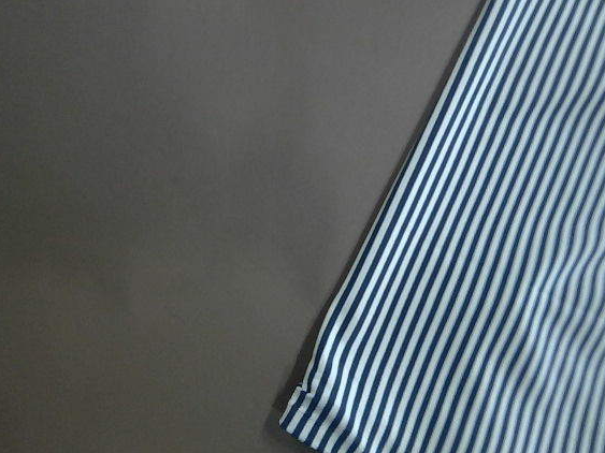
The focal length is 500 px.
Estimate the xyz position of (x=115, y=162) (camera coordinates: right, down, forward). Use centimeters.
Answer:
(-10.0, -3.4, 26.3)

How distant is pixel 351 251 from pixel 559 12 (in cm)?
17.9

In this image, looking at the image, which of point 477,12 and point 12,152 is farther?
point 477,12

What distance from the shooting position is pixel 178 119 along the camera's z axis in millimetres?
268

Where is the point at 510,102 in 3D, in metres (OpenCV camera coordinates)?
(0.116, -0.069, 0.281)

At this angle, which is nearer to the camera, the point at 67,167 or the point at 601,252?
the point at 67,167

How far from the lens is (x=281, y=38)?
0.903 feet

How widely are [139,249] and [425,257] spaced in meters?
0.153

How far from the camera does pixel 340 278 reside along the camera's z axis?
27.1cm

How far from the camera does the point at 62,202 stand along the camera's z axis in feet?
0.852

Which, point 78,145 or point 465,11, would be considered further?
point 465,11

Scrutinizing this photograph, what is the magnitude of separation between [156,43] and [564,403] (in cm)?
29.7

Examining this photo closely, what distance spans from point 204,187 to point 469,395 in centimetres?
18.1

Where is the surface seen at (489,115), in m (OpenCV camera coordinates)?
(0.103, -0.062, 0.280)

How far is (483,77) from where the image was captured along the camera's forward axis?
0.280 m

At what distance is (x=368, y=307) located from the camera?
0.270m

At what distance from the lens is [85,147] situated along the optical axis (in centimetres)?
26.2

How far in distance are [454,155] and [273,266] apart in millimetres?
116

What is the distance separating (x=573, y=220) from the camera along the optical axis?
281mm

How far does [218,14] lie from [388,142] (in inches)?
4.59

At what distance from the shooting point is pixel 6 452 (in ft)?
0.827
